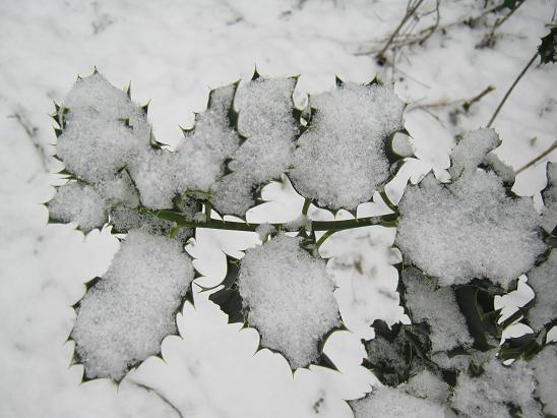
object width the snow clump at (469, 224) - 6.1 cm
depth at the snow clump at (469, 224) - 26.1 cm
